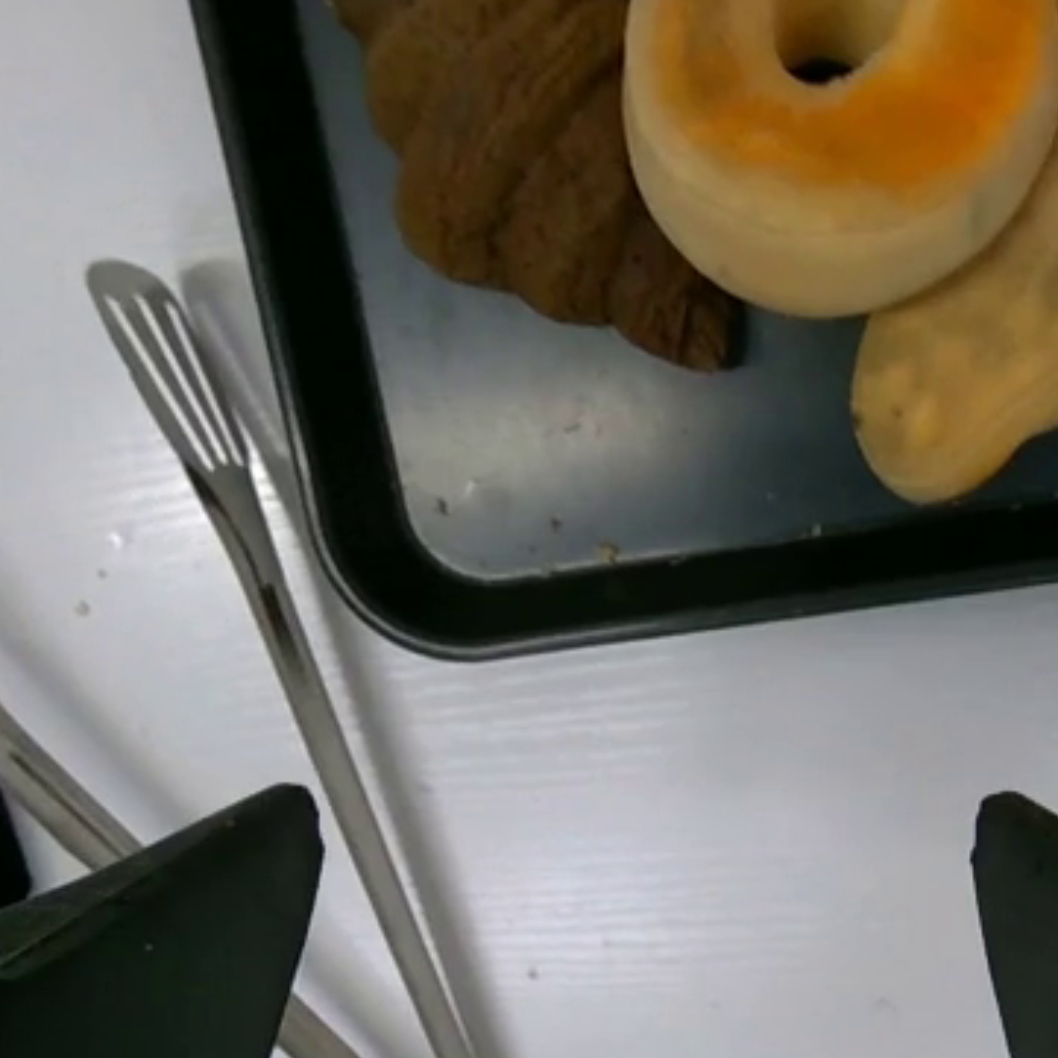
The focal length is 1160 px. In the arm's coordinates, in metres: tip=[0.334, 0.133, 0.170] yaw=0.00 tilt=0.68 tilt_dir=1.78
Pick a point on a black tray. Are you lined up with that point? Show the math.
Black tray: at (602, 458)
Spot straight below the gripper: (758, 633)
Error right in the picture ≈ -0.042 m
Error up in the picture ≈ 0.041 m
Picture right, in the arm's axes = (cos(yaw), sin(yaw)) = (cos(0.00), sin(0.00)) = (1.000, 0.000)
Picture up, in the arm's axes = (-sin(yaw), cos(yaw)) = (0.000, 1.000)
Move = error right · picture right + error up · picture up = -0.042 · (1.000, 0.000) + 0.041 · (0.000, 1.000) = (-0.042, 0.041) m
Target = tip + move = (0.334, 0.133) + (-0.042, 0.041) = (0.292, 0.174) m
Length of the move = √((-0.042)² + 0.041²) = 0.059 m
Lined up (within 0.02 m)? 0.059 ≥ 0.02, so no
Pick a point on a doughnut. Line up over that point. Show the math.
Doughnut: at (842, 92)
Spot straight below the gripper: (758, 633)
Error right in the picture ≈ 0.020 m
Error up in the picture ≈ 0.108 m
Picture right, in the arm's axes = (cos(yaw), sin(yaw)) = (cos(0.00), sin(0.00)) = (1.000, 0.000)
Picture up, in the arm's axes = (-sin(yaw), cos(yaw)) = (0.000, 1.000)
Move = error right · picture right + error up · picture up = 0.020 · (1.000, 0.000) + 0.108 · (0.000, 1.000) = (0.020, 0.108) m
Target = tip + move = (0.334, 0.133) + (0.020, 0.108) = (0.354, 0.241) m
Length of the move = √(0.020² + 0.108²) = 0.110 m
Already lined up (within 0.02 m)? 0.110 ≥ 0.02, so no
